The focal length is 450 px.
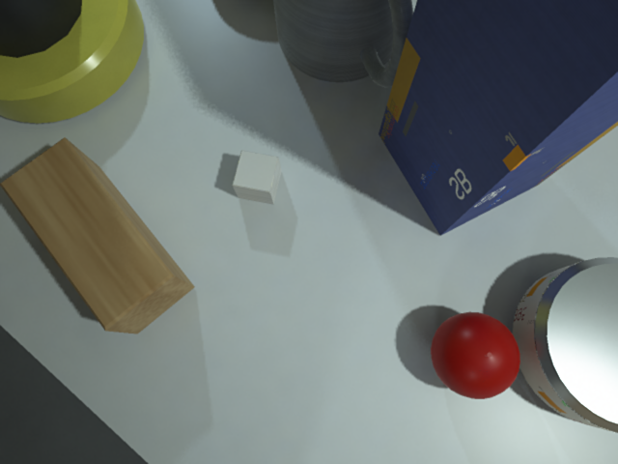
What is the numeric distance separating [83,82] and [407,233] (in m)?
0.21

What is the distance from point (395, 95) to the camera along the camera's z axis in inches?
9.27

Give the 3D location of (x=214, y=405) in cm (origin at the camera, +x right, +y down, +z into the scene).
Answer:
(-5.1, 9.5, 24.7)

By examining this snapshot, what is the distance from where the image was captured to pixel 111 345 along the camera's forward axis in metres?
0.26

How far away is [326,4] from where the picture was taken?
0.23 m

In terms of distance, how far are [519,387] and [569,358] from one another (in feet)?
0.13

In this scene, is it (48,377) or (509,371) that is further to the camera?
(48,377)

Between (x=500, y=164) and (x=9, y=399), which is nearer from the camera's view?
(x=500, y=164)

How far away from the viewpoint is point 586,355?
21.7cm

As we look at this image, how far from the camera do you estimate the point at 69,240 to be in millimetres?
227

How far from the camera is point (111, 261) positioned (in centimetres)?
22.4

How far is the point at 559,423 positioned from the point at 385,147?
0.18m

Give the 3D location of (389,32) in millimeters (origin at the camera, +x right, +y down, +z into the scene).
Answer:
(47, -117, 265)

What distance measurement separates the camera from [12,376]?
21.9 cm

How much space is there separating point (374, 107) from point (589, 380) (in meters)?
0.19

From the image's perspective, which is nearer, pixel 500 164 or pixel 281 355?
pixel 500 164

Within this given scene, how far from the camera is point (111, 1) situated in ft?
0.90
